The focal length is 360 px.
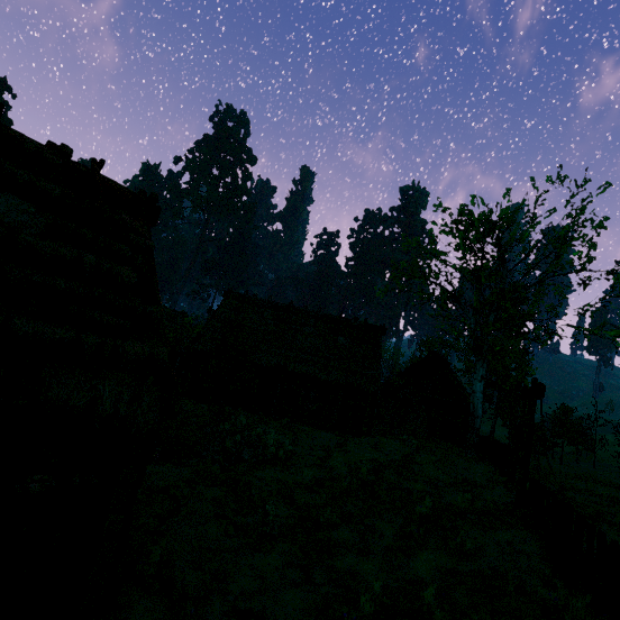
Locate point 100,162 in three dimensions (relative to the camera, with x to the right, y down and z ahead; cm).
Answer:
(-515, -363, 891)

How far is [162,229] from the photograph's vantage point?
8013 centimetres

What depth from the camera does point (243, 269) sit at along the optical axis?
79.9 m

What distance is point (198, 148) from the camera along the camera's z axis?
77.6 metres

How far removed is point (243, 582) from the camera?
682cm

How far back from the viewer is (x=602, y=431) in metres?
65.3

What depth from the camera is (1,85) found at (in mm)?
56131

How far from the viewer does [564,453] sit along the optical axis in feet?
175

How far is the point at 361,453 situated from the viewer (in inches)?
661

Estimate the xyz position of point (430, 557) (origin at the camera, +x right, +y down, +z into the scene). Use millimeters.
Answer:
(2633, 5406, 7810)

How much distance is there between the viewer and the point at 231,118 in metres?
79.4
